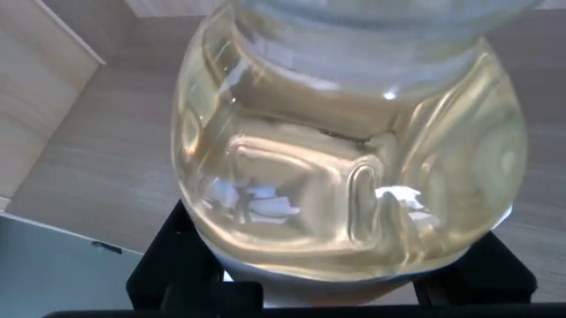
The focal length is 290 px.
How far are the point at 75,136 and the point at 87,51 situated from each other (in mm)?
177

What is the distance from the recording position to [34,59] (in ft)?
1.626

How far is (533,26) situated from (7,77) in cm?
84.1

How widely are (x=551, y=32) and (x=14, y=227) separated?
2.101 m

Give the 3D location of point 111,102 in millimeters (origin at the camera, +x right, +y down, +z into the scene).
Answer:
(-347, -113, 580)

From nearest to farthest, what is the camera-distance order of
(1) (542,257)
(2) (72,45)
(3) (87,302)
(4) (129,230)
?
(1) (542,257) → (4) (129,230) → (2) (72,45) → (3) (87,302)

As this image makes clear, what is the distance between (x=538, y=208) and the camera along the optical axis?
31.7 cm

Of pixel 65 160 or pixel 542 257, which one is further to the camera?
pixel 65 160

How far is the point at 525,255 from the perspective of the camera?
297 millimetres

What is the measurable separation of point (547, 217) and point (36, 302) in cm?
169.9

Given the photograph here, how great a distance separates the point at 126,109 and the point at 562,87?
0.700 m

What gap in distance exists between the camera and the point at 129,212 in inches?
17.38

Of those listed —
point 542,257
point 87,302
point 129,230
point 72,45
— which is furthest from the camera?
point 87,302

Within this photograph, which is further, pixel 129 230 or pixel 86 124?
pixel 86 124

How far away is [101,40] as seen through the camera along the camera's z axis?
1.923 feet

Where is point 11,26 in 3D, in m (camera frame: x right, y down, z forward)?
(-0.440, -0.213, 0.461)

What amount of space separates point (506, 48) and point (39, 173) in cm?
81.8

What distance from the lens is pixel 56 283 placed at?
1232mm

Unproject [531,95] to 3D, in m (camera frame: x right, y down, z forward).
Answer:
(0.336, -0.084, 0.386)

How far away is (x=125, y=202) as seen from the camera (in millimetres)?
451

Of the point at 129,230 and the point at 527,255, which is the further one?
the point at 129,230

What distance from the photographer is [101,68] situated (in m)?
0.609

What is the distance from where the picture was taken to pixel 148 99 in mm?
558
